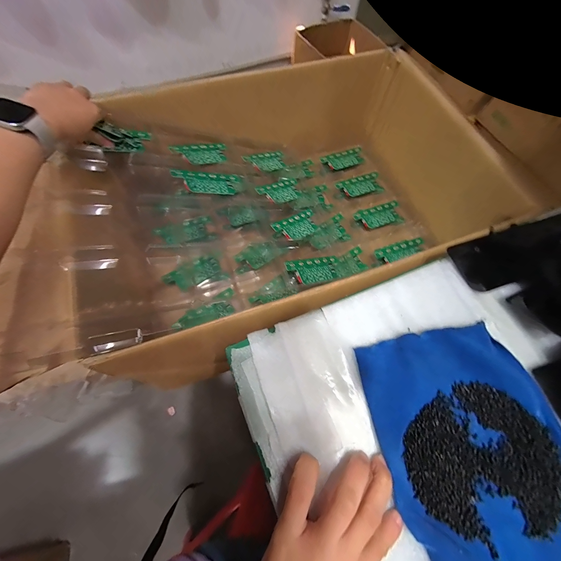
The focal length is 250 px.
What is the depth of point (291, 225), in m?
0.54
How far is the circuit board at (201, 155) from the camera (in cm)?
53.0
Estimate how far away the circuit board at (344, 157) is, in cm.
69.7
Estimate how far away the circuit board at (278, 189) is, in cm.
57.1
